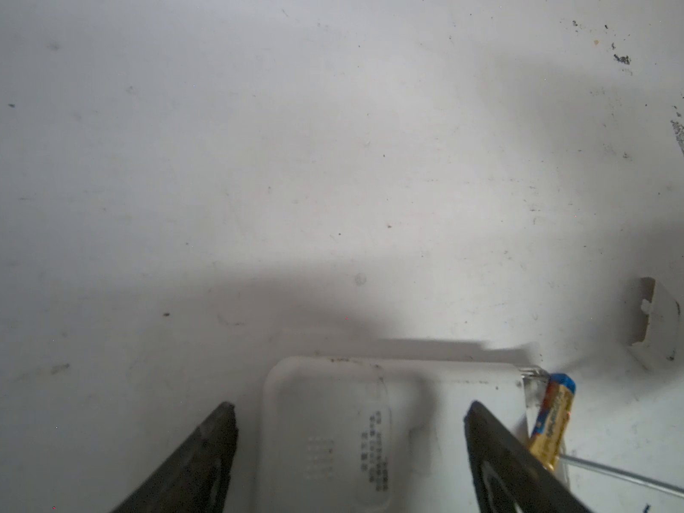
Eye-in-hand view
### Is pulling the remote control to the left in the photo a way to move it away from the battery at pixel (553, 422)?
Yes.

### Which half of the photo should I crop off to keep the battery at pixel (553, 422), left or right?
Left.

